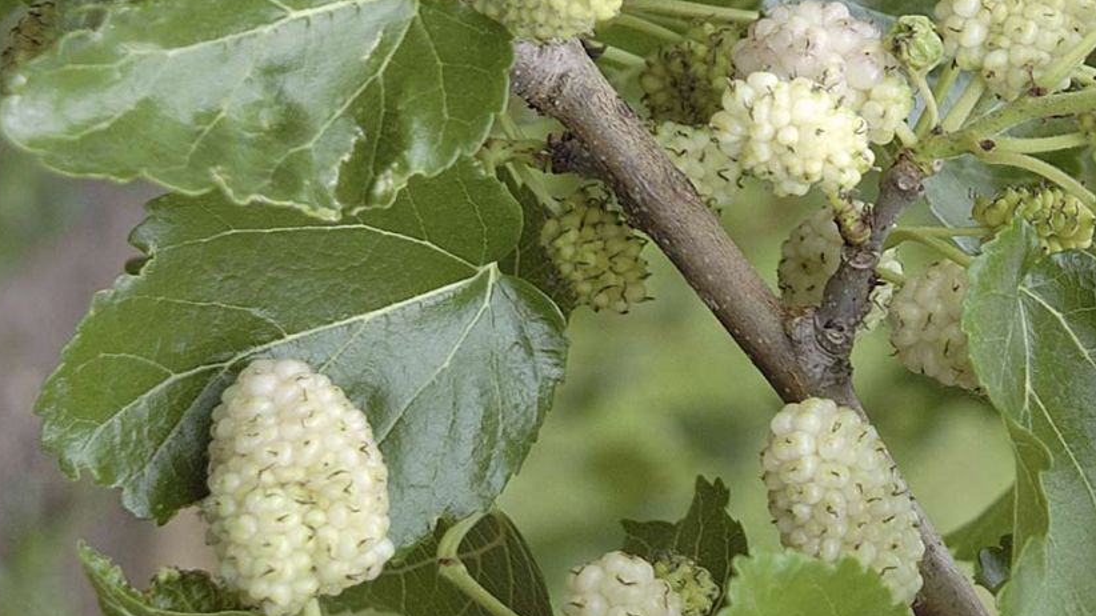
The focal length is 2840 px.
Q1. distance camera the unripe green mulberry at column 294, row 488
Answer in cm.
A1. around 26.8 cm

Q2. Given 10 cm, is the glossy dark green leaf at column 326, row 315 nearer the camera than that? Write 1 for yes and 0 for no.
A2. 0

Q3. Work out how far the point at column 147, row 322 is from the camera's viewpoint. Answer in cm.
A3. around 27.7 cm

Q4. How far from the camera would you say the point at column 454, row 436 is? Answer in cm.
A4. around 29.0 cm

